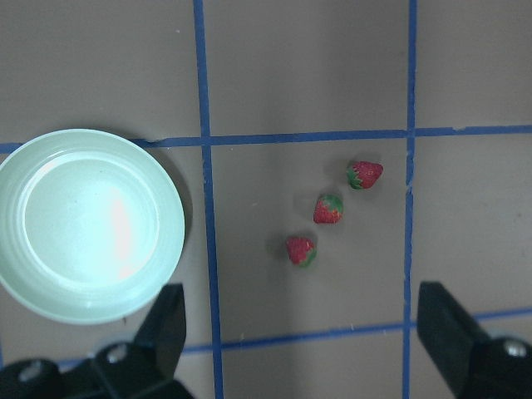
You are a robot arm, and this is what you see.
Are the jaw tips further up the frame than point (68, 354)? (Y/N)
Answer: Y
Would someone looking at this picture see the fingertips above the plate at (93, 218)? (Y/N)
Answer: N
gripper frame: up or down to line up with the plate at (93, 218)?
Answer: down
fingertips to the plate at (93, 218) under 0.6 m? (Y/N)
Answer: Y
